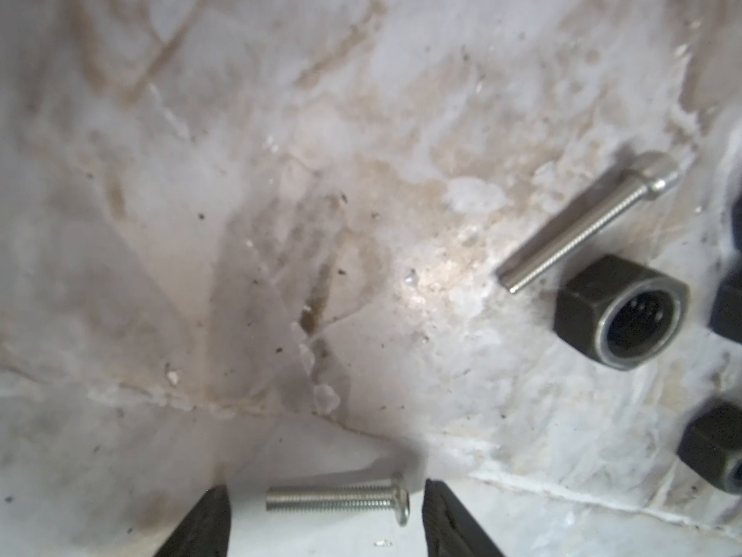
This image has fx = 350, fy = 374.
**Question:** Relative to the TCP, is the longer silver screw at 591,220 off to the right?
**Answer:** Yep

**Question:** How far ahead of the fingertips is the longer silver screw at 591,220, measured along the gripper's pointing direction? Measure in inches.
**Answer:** Around 0.4 in to go.

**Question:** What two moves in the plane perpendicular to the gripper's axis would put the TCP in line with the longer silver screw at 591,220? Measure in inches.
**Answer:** The gripper should go 2.2 in to the right and 2.8 in up.

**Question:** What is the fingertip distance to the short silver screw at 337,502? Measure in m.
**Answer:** 0.005 m from the fingertips.

